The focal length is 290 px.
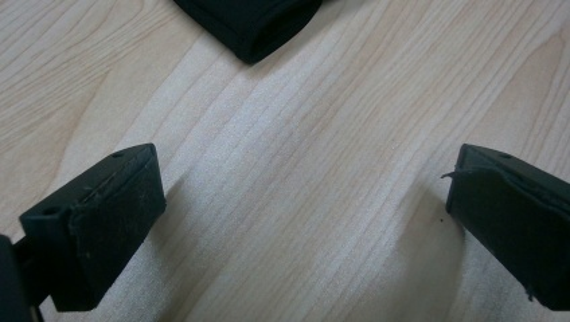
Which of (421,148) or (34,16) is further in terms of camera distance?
(34,16)

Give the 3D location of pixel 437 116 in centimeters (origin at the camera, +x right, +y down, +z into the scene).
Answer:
(5.7, -1.7, 11.0)

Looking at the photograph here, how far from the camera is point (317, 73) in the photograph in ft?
0.38

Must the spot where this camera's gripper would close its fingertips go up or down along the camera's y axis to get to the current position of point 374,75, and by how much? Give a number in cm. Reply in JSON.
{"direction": "up", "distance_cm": 3.0}

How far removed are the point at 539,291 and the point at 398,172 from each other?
0.05 metres

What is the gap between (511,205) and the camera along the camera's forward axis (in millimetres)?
65

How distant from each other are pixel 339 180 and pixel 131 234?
0.06 metres

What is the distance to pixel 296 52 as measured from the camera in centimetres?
12.0

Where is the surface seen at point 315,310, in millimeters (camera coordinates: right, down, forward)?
(9, 44, 85)

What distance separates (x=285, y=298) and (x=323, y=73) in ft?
0.27

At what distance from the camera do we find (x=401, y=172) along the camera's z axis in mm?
101

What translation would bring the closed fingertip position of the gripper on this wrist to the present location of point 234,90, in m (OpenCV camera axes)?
(-0.024, -0.023, 0.005)

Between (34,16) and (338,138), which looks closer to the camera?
(338,138)

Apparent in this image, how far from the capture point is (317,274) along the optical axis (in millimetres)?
88

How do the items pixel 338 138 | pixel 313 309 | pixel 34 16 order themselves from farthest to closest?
pixel 34 16 → pixel 338 138 → pixel 313 309

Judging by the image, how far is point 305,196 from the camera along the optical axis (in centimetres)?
9.7

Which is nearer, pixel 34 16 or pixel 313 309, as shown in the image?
pixel 313 309

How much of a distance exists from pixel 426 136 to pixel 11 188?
0.14 meters

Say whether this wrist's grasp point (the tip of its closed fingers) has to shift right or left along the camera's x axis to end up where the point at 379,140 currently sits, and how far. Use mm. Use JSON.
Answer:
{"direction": "right", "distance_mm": 30}

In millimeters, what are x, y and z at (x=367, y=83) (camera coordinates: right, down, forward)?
(32, -31, 115)

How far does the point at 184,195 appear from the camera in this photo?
0.10 metres

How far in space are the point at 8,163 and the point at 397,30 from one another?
158 millimetres

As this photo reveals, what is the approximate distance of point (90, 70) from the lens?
11.6cm

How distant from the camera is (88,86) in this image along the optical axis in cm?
11.3

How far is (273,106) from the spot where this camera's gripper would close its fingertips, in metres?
0.02

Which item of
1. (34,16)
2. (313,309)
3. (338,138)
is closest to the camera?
(313,309)

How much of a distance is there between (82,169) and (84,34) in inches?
2.52
